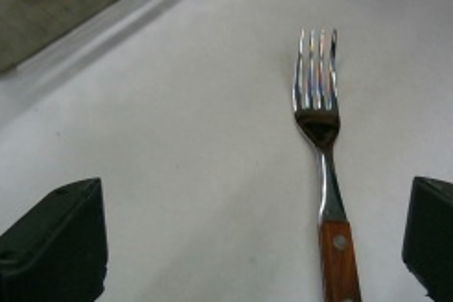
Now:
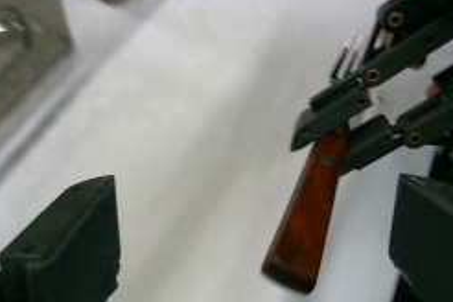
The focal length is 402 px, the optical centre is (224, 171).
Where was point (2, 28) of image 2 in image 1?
out of view
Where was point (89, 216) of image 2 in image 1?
on the gripper
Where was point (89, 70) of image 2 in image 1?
out of view
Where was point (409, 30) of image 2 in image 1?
moved
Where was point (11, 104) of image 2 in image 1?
out of view
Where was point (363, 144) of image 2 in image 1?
moved
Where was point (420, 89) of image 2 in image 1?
out of view
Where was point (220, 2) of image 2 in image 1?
out of view
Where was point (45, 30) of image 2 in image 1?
out of view
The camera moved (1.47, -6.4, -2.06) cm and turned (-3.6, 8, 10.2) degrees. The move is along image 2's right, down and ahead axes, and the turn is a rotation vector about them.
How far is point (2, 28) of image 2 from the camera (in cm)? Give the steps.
In image 1: out of view, so can't triangulate
Estimated depth: about 19.8 cm
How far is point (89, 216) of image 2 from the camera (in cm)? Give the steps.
In image 1: it moves with the camera, so can't triangulate
Estimated depth: about 8.2 cm
